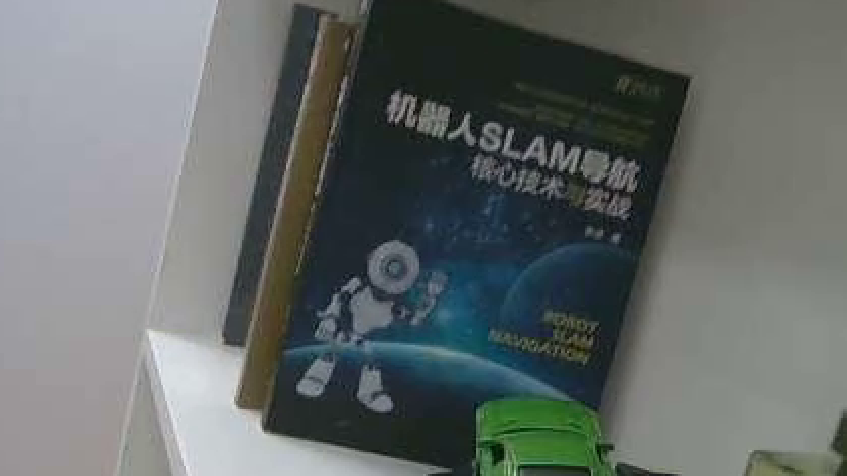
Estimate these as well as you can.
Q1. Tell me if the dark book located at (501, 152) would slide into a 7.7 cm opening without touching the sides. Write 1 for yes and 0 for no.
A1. 0

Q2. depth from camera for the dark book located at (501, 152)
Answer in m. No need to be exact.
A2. About 0.41 m.

